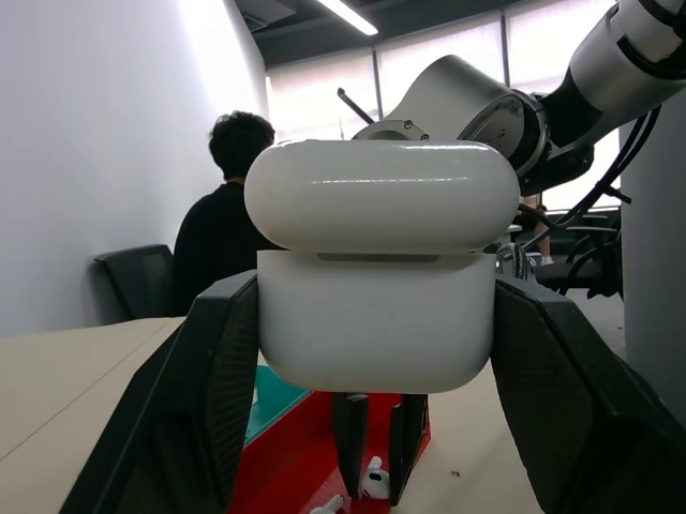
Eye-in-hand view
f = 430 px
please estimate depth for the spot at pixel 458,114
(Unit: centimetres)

23 centimetres.

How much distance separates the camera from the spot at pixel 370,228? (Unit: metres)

0.08 metres.

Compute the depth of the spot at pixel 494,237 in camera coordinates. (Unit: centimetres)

8 centimetres.

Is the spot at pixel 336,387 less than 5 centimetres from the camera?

Nope.

